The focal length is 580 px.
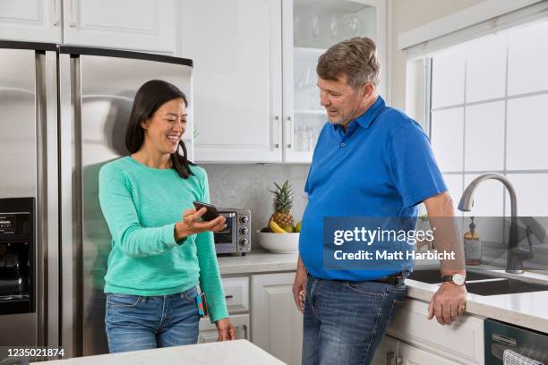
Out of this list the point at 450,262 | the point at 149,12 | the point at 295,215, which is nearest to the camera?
the point at 450,262

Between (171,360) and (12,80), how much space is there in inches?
53.1

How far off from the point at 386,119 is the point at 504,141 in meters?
1.15

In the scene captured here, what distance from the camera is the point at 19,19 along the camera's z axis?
2383mm

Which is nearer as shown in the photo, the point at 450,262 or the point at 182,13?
the point at 450,262

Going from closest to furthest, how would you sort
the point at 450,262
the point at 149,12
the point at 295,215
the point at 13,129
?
the point at 450,262 → the point at 13,129 → the point at 149,12 → the point at 295,215

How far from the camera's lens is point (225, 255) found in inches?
116

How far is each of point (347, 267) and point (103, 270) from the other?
0.94 meters

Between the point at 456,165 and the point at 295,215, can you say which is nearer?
the point at 456,165

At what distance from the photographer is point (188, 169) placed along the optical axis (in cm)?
188

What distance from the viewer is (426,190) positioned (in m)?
1.62

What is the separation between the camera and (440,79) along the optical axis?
304 centimetres

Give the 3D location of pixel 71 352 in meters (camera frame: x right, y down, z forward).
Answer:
(-0.73, 0.61, 2.11)

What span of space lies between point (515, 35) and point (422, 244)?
1.01m

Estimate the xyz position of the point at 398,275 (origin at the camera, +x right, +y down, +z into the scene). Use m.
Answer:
(0.38, 0.28, 1.77)

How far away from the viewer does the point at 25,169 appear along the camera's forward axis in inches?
80.4

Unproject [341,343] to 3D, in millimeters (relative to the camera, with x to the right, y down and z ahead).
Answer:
(202, 482, 1740)

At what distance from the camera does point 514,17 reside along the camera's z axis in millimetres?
2424

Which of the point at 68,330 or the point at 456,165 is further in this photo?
the point at 456,165

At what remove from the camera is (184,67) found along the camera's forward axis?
7.69 feet

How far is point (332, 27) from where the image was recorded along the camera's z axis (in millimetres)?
3246

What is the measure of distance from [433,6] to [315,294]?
174 centimetres

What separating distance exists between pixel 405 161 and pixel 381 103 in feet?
0.79
